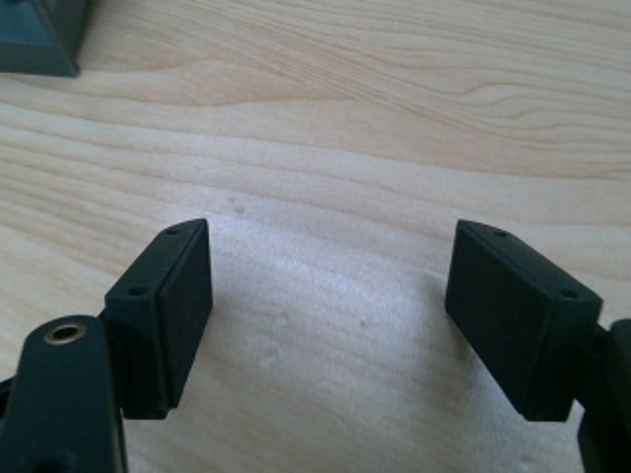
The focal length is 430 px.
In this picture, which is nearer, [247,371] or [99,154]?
[247,371]

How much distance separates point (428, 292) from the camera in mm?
111

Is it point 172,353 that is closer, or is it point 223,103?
point 172,353

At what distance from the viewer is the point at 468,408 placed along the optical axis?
98 mm

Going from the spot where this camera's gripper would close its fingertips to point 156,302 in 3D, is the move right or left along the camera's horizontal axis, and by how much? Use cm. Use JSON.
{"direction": "left", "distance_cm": 2.8}

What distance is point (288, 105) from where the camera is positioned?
0.467 ft

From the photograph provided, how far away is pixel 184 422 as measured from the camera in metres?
0.094

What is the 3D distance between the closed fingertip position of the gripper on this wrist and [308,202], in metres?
0.020

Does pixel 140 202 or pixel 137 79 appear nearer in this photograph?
pixel 140 202

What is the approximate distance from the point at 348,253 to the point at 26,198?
0.313 ft

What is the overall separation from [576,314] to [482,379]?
4.0 cm

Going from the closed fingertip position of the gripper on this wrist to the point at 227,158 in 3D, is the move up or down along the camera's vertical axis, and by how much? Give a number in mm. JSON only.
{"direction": "up", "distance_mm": 30}

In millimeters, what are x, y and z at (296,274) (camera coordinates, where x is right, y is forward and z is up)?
(-5, 112, -10)

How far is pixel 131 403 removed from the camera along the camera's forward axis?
0.069m

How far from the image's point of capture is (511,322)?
7.5 cm

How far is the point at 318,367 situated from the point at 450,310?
3.6cm

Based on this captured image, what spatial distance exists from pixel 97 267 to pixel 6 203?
1.49 inches

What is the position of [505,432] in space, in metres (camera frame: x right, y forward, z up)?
(0.041, 0.095, -0.043)

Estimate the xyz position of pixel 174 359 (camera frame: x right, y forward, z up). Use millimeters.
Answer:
(-23, 70, -20)

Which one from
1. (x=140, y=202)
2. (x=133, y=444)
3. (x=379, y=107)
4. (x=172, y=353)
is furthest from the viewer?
(x=379, y=107)

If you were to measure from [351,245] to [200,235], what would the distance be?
4.6 cm

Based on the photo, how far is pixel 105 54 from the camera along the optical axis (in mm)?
153

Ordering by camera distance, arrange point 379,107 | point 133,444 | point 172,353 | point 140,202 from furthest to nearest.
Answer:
point 379,107
point 140,202
point 133,444
point 172,353

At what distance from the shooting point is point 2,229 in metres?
0.116

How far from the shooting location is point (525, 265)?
0.076 metres

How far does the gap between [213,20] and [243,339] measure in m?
0.126

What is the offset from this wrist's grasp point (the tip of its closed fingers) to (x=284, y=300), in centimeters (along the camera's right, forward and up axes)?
(-1.1, -0.4, -1.0)
